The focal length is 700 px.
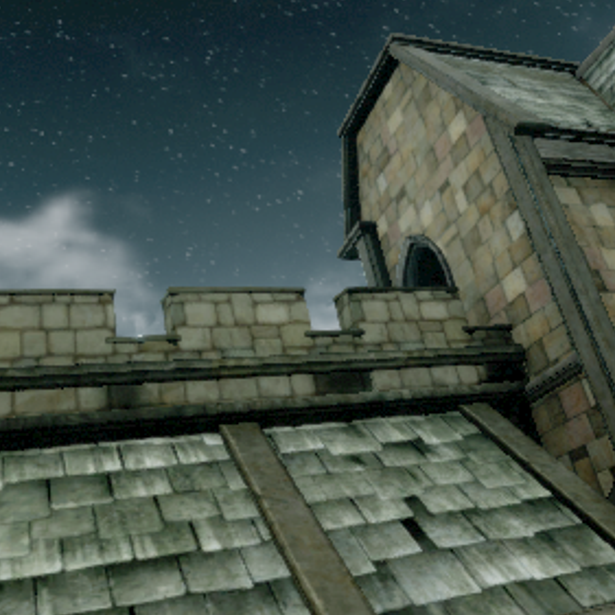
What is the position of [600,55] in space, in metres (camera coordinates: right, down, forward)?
(6.92, -5.94, 16.43)

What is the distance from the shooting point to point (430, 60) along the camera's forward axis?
1490 cm

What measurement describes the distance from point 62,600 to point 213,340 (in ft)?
14.8

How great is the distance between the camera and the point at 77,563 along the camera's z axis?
7295mm

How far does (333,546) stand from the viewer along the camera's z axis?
789 cm

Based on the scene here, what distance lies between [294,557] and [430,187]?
9591 mm

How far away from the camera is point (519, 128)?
11.9 metres

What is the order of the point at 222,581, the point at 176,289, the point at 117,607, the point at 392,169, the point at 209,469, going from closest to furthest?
1. the point at 117,607
2. the point at 222,581
3. the point at 209,469
4. the point at 176,289
5. the point at 392,169

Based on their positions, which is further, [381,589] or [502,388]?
[502,388]

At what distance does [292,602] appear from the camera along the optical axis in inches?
282

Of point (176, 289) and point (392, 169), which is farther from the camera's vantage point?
point (392, 169)

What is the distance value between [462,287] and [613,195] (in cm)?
325

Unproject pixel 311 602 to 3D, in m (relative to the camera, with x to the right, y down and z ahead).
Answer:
(0.05, 2.96, 7.03)

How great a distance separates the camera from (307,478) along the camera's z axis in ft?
30.4

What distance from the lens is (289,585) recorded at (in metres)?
7.39

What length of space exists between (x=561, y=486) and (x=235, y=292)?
557 cm

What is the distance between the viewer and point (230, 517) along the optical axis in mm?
8321

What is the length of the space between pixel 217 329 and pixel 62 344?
224cm

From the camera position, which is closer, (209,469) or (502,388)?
(209,469)

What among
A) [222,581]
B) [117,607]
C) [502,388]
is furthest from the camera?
[502,388]

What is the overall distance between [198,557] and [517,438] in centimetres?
551

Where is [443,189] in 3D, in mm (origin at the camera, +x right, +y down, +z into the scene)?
(2852, -2483, 14643)

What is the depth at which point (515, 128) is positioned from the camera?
11.9m
